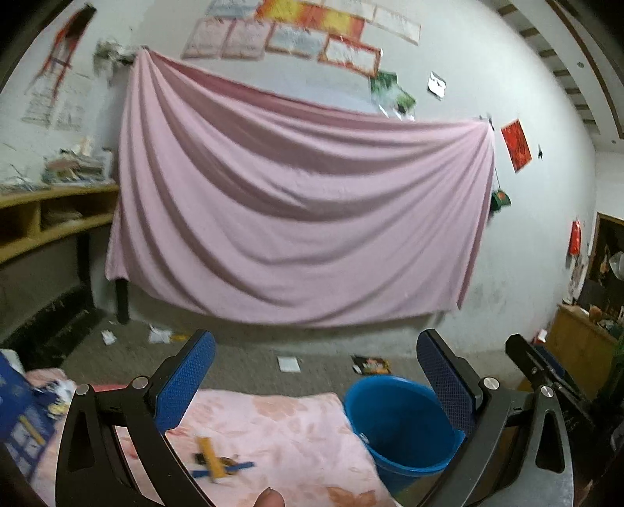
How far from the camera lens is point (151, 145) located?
2.304 ft

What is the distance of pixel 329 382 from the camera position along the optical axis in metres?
1.034

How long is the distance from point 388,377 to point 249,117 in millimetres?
962

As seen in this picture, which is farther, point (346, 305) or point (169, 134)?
point (346, 305)

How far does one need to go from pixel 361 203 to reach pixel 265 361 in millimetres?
848

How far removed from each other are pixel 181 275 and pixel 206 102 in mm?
704

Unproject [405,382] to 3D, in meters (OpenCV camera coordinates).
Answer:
(0.211, 0.276, 0.472)

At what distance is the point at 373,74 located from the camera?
844mm

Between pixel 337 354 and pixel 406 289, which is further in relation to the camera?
pixel 337 354

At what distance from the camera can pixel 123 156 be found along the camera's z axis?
664mm

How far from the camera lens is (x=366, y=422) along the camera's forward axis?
0.487 m

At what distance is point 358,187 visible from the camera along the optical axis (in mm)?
950

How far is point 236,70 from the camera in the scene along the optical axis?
2.486 ft

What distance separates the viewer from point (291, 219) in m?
0.952

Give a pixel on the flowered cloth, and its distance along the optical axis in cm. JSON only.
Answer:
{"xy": [272, 433], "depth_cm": 25.8}

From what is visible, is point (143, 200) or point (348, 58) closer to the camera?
point (143, 200)

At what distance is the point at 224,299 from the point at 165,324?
44.5 cm

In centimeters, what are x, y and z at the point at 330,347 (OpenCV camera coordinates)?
(9.3, 45.3, 122.0)
